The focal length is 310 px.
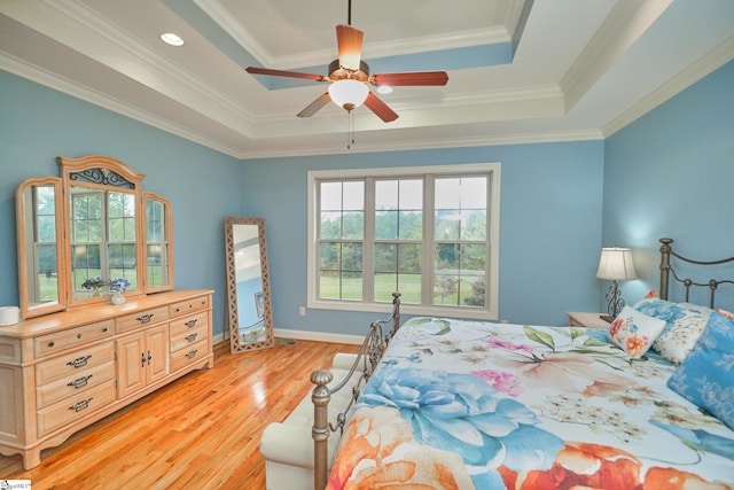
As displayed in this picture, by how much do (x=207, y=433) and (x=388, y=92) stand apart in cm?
332

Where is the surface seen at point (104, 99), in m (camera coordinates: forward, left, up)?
(2.73, 2.30, 1.28)

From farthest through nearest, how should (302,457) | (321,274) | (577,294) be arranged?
(321,274) > (577,294) > (302,457)

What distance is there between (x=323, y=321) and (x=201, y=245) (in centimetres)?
185

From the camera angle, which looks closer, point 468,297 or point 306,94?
point 306,94

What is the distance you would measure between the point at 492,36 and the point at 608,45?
831mm

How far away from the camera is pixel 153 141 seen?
3.22 metres

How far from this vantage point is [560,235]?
358 centimetres

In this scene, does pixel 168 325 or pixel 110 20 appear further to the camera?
pixel 168 325

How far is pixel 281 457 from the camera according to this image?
4.83ft

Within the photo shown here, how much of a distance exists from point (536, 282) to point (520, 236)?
1.86 ft

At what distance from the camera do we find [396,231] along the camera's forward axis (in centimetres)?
413

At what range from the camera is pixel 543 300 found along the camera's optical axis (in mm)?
3637

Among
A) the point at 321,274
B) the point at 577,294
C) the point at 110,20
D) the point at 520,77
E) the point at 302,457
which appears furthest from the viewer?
the point at 321,274

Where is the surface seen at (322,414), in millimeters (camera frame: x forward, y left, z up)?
(1245, 176, -678)

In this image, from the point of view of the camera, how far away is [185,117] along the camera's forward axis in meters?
3.19

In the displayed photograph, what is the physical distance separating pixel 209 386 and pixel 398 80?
10.2ft

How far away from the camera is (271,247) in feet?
14.6

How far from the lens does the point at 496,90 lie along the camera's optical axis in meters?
3.11

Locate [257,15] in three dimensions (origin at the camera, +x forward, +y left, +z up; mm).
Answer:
(2385, 838, 1755)

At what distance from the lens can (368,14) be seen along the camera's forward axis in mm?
2391

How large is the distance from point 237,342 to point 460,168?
3.47m

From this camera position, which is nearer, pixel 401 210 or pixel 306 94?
pixel 306 94
